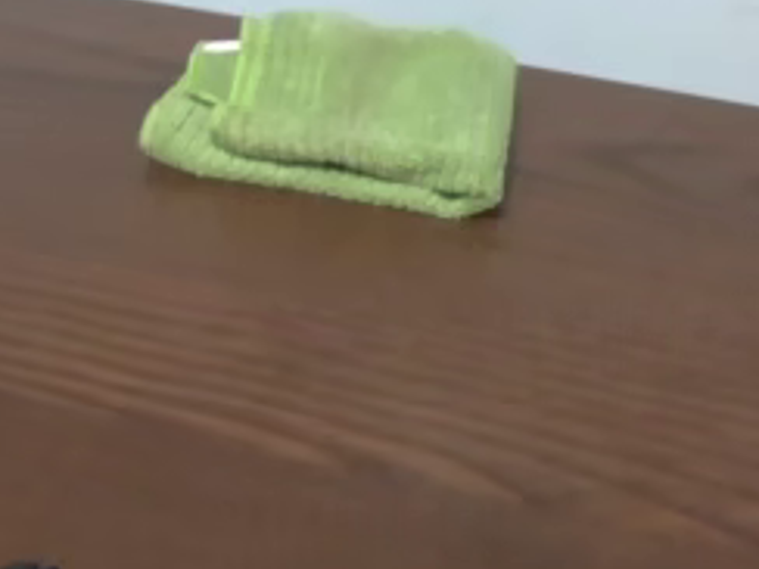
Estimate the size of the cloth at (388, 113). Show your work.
Physical size ≈ 16.2 cm
Edges: (181, 78), (509, 134)
Apparent size = √((509 - 181)² + (134 - 78)²) = 333 px
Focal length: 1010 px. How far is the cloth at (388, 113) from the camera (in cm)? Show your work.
Distance = focal length × physical size / apparent size = 1010 × 16.2 / 333 = 49.1 cm
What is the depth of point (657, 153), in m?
0.546
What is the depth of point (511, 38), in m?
0.663
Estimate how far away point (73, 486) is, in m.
0.314
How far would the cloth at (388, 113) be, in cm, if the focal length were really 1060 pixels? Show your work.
Distance = focal length × physical size / apparent size = 1060 × 16.2 / 333 = 51.6 cm
